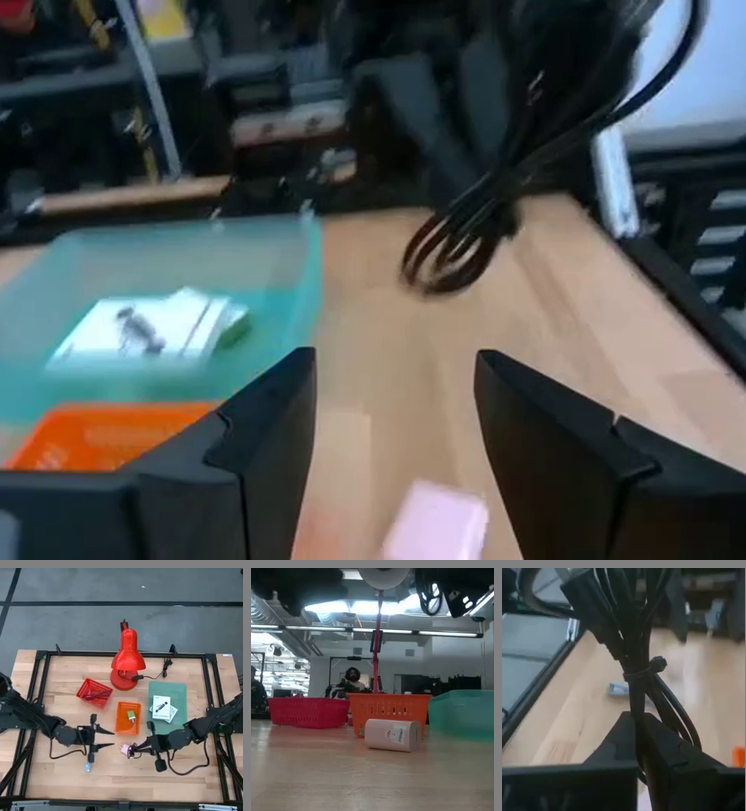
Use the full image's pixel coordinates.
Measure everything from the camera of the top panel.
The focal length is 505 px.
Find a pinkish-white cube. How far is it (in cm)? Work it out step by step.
Location: (434, 521)
Opposite edges: (395, 520), (488, 520)
Apparent size = 488 - 395 = 93 px
Actual size ≈ 4.3 cm
Distance from the camera = focal length * actual size / apparent size = 505 * 4.3 / 93 = 23.3 cm
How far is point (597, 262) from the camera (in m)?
0.456
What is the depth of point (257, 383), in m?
0.086
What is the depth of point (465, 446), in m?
0.300
